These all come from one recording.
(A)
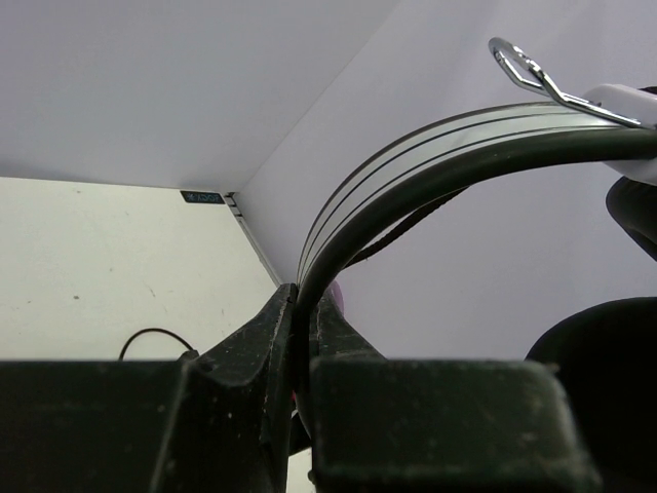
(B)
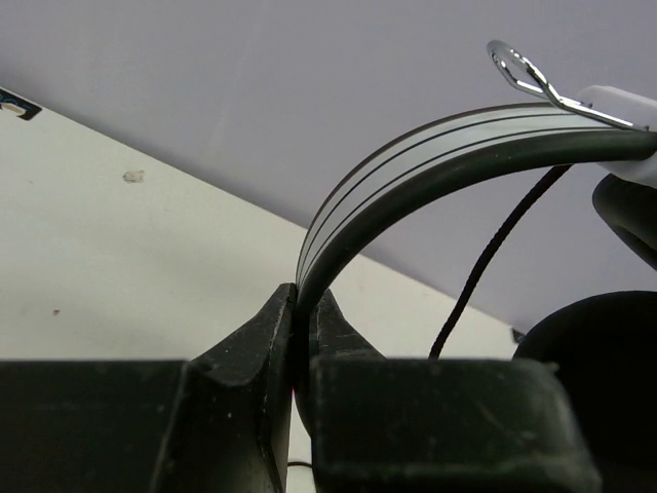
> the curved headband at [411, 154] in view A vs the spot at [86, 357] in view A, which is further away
I think the spot at [86, 357] in view A.
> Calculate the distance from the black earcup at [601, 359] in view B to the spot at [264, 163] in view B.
0.507 m
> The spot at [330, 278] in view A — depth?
That's 0.113 m.
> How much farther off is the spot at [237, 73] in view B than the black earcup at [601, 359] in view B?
It's 0.335 m deeper.
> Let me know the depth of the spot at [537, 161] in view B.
That's 0.092 m.
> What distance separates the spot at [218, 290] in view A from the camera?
The camera is 0.742 m from the spot at [218, 290] in view A.
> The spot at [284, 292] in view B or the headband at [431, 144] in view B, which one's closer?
The headband at [431, 144] in view B is in front.
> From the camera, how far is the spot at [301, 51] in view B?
It's roughly 0.467 m from the lens.
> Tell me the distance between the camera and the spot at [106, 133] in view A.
0.631 m from the camera.
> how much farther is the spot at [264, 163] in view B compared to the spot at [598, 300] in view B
Approximately 0.420 m.
